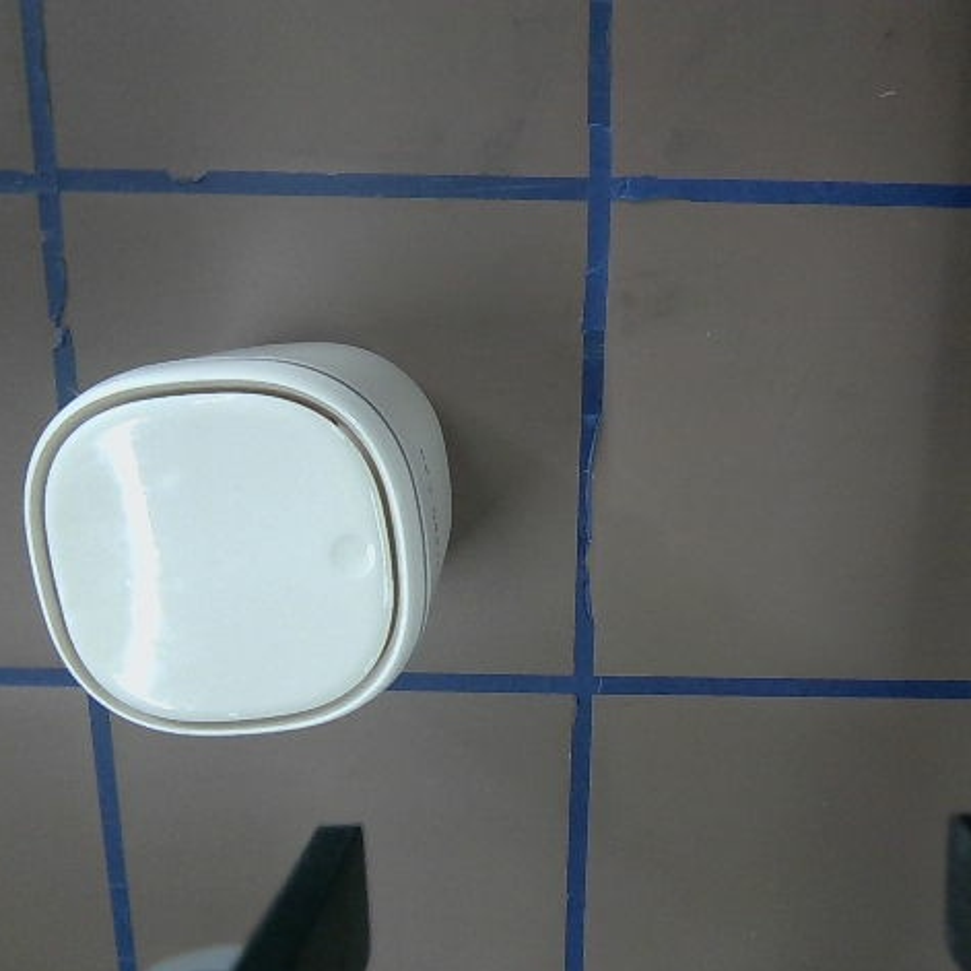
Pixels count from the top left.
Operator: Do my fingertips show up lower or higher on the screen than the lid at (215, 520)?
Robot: lower
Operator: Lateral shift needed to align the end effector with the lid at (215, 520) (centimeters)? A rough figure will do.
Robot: left by 13 cm
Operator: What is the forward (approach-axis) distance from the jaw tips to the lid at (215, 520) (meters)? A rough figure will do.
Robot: about 0.16 m
